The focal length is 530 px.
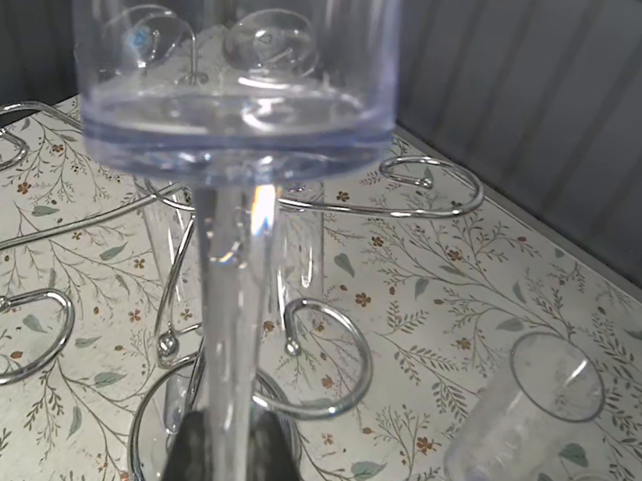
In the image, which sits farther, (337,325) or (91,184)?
(91,184)

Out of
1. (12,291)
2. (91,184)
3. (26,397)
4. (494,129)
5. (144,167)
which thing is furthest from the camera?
(494,129)

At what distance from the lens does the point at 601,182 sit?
2.199ft

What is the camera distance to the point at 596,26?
577 millimetres

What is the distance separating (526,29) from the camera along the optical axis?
24.54 inches

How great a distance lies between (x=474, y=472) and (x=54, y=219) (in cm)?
50.0

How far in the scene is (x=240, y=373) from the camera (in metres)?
0.087

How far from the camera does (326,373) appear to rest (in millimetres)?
557

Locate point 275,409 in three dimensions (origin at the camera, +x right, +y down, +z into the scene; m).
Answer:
(-0.047, 0.144, 0.521)

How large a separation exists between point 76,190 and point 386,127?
639 millimetres

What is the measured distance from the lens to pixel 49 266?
56.8cm

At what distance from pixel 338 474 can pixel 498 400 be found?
0.740ft

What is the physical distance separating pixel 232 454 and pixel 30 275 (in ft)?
1.857

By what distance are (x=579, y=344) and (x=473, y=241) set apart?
14.3 centimetres

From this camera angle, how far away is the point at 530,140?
2.302ft

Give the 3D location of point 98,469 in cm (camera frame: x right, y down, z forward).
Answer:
(-19.6, 18.4, 46.7)

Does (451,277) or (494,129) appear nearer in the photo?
(451,277)

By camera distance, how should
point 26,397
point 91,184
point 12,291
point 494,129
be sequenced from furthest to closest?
point 494,129, point 91,184, point 12,291, point 26,397

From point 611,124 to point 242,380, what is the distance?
645 millimetres

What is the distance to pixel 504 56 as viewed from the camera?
2.165ft

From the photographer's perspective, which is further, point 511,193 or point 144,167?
point 511,193

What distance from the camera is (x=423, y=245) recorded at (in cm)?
67.1

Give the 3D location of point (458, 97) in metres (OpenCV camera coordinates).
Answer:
(0.182, -0.186, 0.736)
